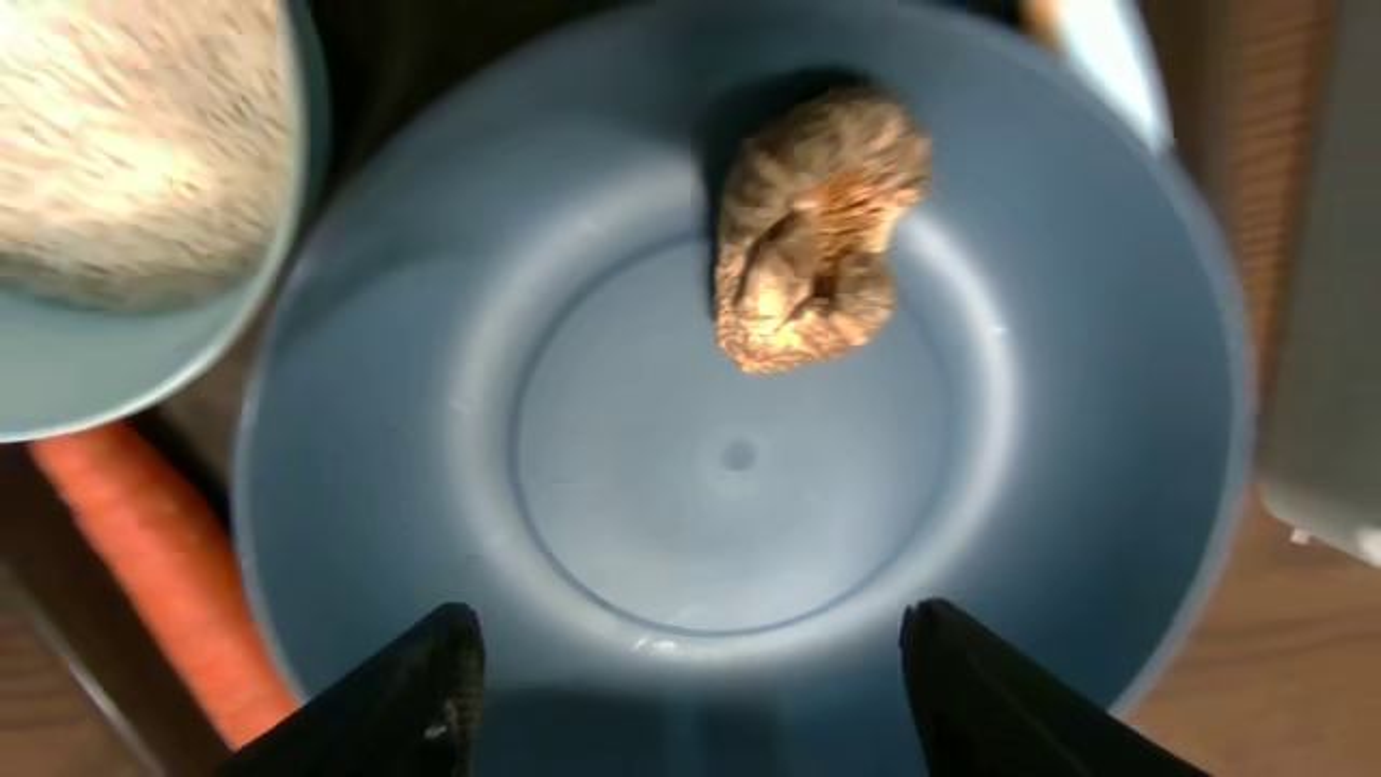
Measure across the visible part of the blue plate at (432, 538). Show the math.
True size: about 18.7 cm
Edges: (251, 388), (1243, 388)
Size in pixels = 1243 - 251 = 992 px
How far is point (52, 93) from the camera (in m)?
0.132
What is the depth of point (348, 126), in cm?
14.9
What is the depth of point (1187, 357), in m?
0.144
